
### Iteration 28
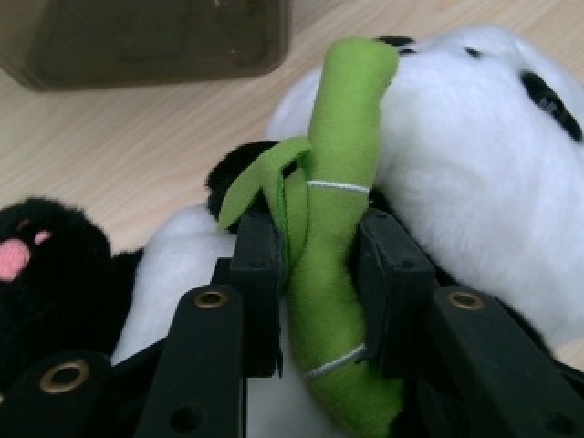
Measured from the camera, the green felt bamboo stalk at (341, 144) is 9.7 centimeters away.
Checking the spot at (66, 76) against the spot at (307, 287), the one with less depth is the spot at (307, 287).

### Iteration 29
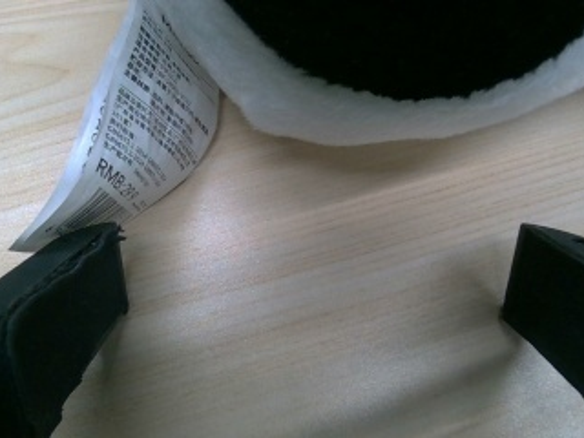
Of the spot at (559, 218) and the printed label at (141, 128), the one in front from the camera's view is the printed label at (141, 128).

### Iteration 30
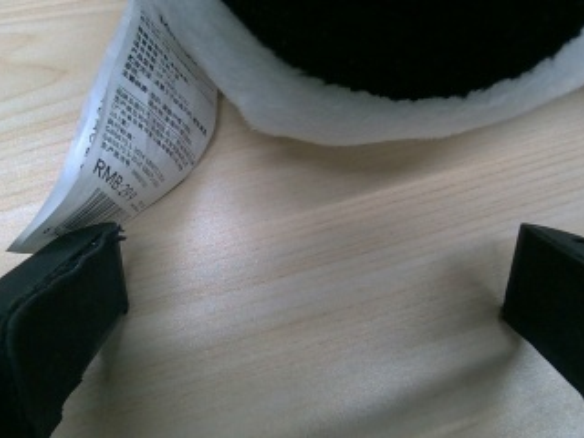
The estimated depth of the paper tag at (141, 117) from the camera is 9.1 centimeters.
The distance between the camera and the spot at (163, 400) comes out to 8.9 centimeters.

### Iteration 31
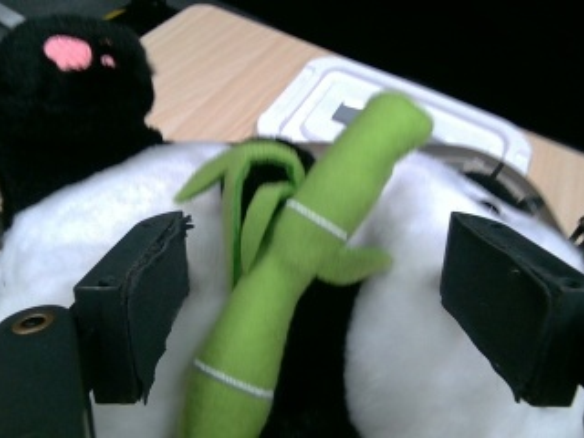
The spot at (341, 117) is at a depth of 38.7 centimeters.
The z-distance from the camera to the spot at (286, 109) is 38.2 centimeters.
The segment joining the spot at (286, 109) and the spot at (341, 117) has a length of 5.6 centimeters.

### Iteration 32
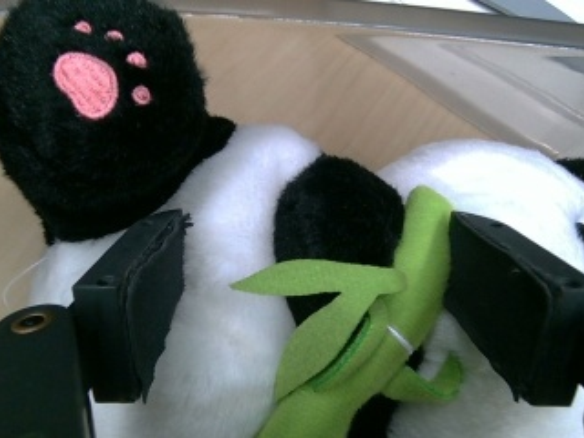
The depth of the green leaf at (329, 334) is 9.9 centimeters.
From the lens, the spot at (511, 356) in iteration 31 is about 7.3 centimeters away.
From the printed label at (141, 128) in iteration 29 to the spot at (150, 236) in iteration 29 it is 3.0 centimeters.
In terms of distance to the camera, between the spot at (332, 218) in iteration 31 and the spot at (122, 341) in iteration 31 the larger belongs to the spot at (332, 218) in iteration 31.
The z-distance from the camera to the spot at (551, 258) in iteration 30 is 7.6 centimeters.
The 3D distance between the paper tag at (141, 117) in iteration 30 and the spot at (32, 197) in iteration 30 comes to 4.6 centimeters.
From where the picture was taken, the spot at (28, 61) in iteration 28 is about 24.4 centimeters away.
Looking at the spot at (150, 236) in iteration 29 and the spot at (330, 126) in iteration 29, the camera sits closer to the spot at (330, 126) in iteration 29.
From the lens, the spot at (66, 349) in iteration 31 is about 5.6 centimeters away.
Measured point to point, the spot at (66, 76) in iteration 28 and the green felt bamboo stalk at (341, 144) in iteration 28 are 23.8 centimeters apart.
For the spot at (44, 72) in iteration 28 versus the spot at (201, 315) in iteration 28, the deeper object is the spot at (44, 72) in iteration 28.
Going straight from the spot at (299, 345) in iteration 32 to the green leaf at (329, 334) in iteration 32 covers 0.8 centimeters.
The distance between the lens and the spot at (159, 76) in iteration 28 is 25.8 centimeters.
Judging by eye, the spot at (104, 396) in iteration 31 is 6.7 centimeters from the camera.
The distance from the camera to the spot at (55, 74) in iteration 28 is 25.5 centimeters.
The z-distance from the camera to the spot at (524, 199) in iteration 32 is 10.5 centimeters.
